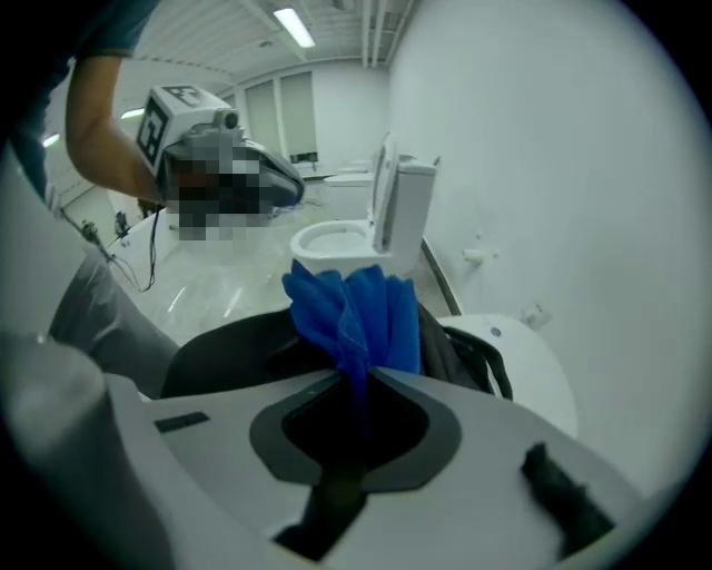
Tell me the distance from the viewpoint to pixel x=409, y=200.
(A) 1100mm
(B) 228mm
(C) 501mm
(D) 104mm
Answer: (C) 501mm
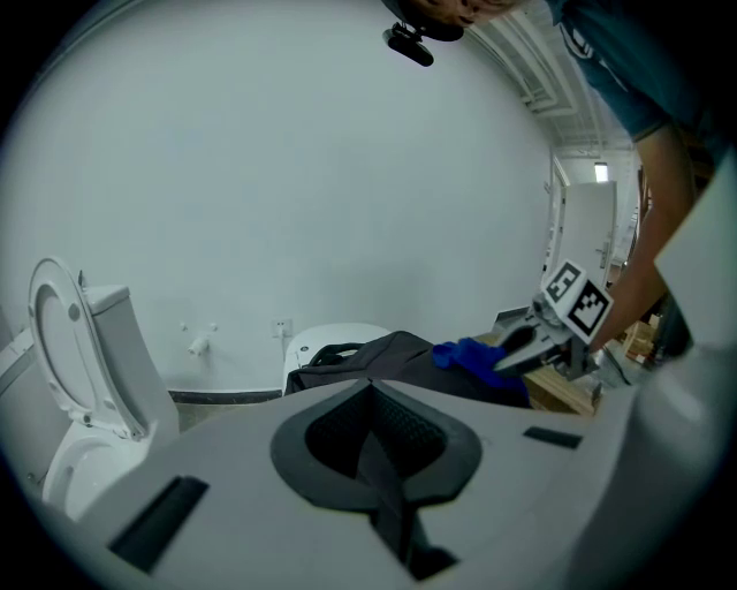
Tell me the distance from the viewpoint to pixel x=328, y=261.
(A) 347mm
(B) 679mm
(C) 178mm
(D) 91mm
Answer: (B) 679mm
